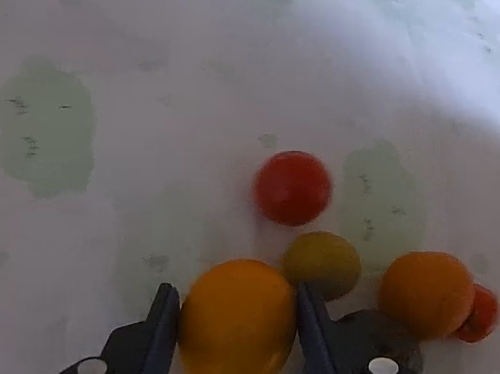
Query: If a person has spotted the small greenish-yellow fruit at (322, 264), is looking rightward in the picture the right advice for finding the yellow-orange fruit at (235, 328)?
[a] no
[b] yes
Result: [a]
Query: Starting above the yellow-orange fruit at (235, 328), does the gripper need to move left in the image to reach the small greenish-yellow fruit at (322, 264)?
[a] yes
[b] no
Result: [b]
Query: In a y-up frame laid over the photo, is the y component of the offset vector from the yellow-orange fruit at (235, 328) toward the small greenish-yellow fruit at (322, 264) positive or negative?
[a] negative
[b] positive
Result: [b]
